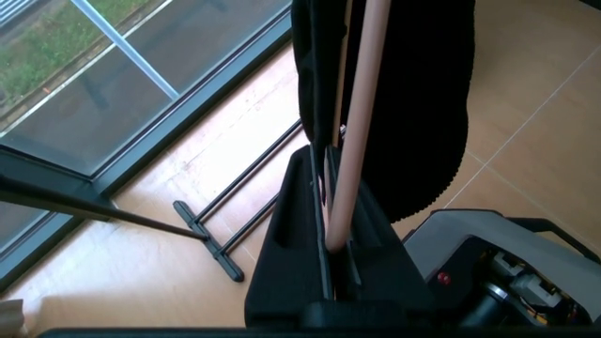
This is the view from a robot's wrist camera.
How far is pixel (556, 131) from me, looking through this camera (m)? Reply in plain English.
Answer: About 1.102 m.
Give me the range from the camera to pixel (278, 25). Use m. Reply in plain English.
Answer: Looks like 1.356 m.
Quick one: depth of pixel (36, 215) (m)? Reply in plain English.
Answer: That's 1.142 m.
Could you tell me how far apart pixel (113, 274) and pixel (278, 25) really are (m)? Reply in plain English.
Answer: Just about 1.216 m.
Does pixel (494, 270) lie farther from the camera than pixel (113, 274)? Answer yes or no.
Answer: No.
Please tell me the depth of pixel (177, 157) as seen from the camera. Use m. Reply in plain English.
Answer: Its depth is about 1.243 m.
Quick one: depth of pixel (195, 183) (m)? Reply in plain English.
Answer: 1.192 m or so.
